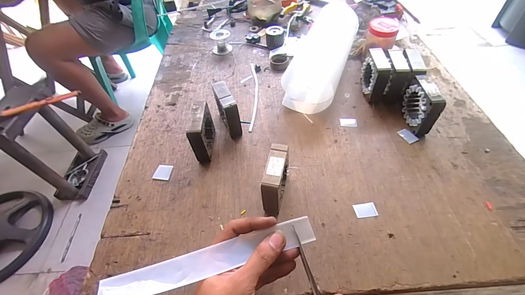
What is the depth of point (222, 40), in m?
0.615
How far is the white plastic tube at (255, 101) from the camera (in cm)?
53.2
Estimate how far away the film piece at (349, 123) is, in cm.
46.7
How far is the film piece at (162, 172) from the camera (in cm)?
42.7
